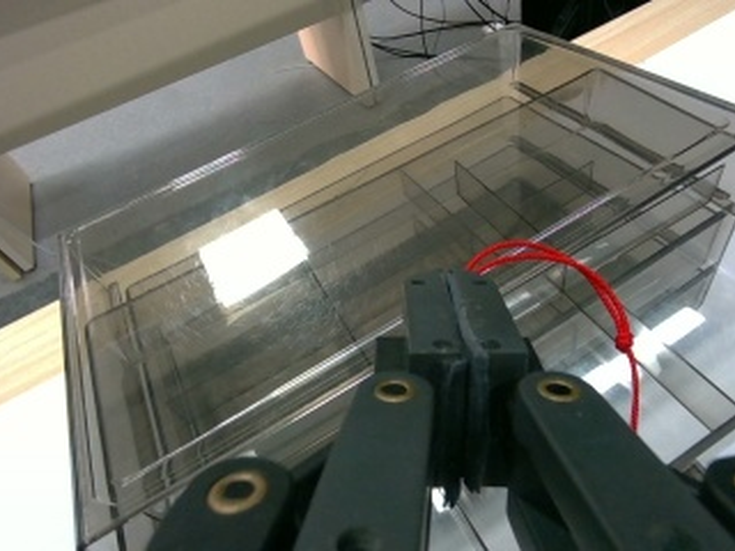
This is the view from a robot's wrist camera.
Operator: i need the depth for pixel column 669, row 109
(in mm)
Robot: 179 millimetres.
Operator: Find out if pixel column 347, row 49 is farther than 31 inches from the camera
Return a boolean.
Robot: True
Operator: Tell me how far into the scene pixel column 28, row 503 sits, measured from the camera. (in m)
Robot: 0.250 metres.
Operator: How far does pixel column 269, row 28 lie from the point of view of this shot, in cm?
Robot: 153.3 centimetres.
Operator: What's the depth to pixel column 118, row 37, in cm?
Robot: 136.8 centimetres.
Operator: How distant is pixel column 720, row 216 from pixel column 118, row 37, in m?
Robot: 1.553 metres.
